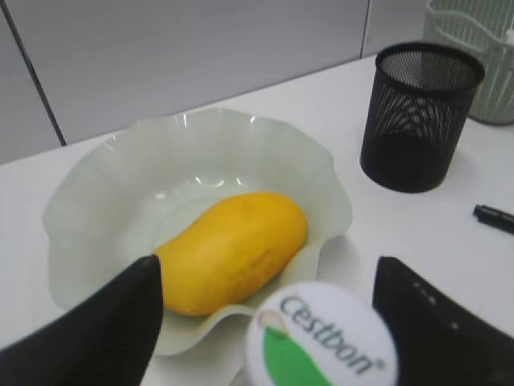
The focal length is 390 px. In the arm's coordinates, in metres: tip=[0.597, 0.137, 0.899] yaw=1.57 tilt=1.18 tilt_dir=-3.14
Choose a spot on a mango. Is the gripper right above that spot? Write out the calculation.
Mango: at (246, 236)
Spot straight below the gripper: below the image
Offset right in the image ~ -0.011 m
Offset up in the image ~ 0.092 m
Image right, in the arm's axes = (cos(yaw), sin(yaw)) = (cos(1.57), sin(1.57)) = (0.001, 1.000)
Image up, in the arm's axes = (-sin(yaw), cos(yaw)) = (-1.000, 0.001)
Move = offset right * image right + offset up * image up = -0.011 * (0.001, 1.000) + 0.092 * (-1.000, 0.001) = (-0.092, -0.011) m
New position = tip + move = (0.597, 0.137) + (-0.092, -0.011) = (0.505, 0.126) m
Distance to move = sqrt((-0.092)**2 + (-0.011)**2) = 0.093 m
Lined up (within 0.02 m)? 0.093 >= 0.02, so no
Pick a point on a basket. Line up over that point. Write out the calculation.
Basket: at (477, 27)
Spot straight below the gripper: below the image
Offset right in the image ~ 0.205 m
Offset up in the image ~ 0.310 m
Image right, in the arm's axes = (cos(yaw), sin(yaw)) = (cos(1.57), sin(1.57)) = (0.001, 1.000)
Image up, in the arm's axes = (-sin(yaw), cos(yaw)) = (-1.000, 0.001)
Move = offset right * image right + offset up * image up = 0.205 * (0.001, 1.000) + 0.310 * (-1.000, 0.001) = (-0.310, 0.205) m
New position = tip + move = (0.597, 0.137) + (-0.310, 0.205) = (0.287, 0.342) m
Distance to move = sqrt((-0.310)**2 + 0.205**2) = 0.372 m
Lined up before the move (within 0.02 m)? 0.372 >= 0.02, so no
